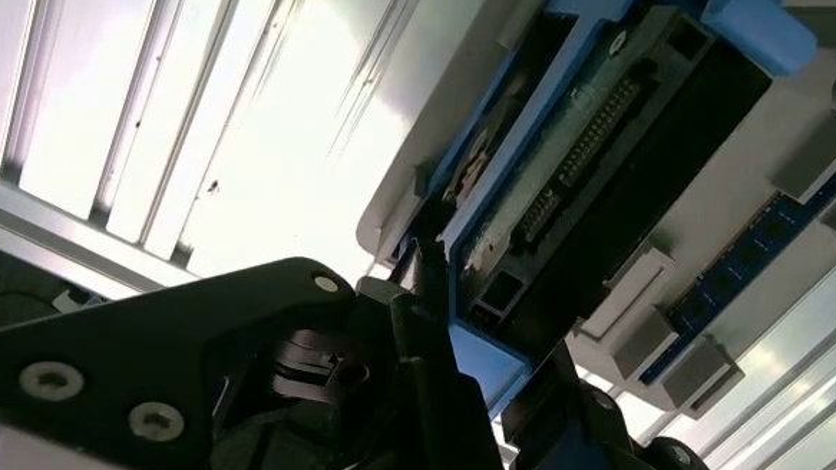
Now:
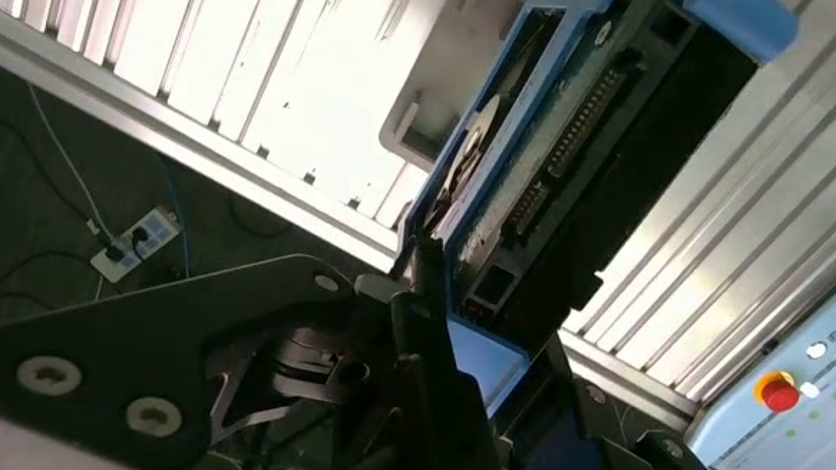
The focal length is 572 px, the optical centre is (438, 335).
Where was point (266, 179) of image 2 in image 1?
hidden
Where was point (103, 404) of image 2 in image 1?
on the gripper
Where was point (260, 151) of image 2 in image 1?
[176, 254]
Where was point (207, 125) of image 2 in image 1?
[88, 218]
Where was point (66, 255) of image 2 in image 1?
[27, 296]
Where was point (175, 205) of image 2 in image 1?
hidden
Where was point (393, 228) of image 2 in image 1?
hidden
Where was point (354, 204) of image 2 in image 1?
hidden
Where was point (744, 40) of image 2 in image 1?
moved
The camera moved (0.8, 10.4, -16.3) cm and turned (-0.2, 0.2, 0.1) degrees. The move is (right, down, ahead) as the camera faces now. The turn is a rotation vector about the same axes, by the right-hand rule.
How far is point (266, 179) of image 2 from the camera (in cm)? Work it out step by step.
In image 1: hidden, so can't triangulate
Depth ≈ 45.4 cm
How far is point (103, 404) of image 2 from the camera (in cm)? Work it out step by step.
In image 1: it moves with the camera, so can't triangulate
Depth ≈ 6.4 cm
